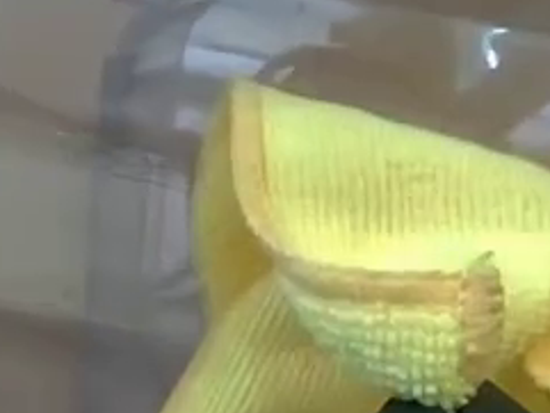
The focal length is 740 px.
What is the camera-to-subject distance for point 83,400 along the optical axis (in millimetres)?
189

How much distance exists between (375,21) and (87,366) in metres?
0.107

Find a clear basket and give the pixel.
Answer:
(320, 62)

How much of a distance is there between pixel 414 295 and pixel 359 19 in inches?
3.44

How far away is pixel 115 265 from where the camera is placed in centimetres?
18.1

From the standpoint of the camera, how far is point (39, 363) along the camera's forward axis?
18.8 centimetres

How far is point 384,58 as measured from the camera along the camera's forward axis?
16.5cm

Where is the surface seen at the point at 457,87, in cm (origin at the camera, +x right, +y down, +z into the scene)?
(4.1, -2.6, 16.4)

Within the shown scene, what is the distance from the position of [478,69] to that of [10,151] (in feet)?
0.352

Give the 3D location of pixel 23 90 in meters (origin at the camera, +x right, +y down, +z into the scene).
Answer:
(-0.055, -0.025, 0.177)

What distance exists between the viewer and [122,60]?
173 millimetres

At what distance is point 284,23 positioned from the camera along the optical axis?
6.58 inches

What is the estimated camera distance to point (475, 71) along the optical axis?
6.42 inches

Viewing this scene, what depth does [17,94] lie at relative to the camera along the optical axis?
177mm
